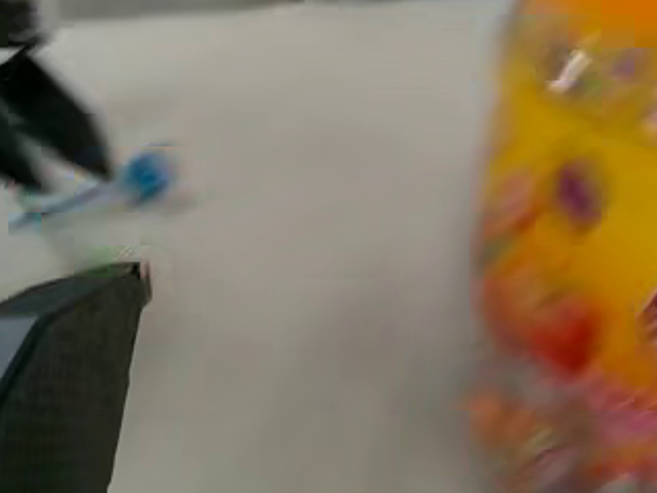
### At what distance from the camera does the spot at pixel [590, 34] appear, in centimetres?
Roughly 18.5cm.

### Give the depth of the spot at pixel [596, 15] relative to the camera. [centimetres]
I'd say 18.3cm.

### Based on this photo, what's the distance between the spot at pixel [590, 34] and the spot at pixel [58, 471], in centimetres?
Approximately 15.5cm.

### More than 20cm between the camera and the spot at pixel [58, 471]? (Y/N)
N

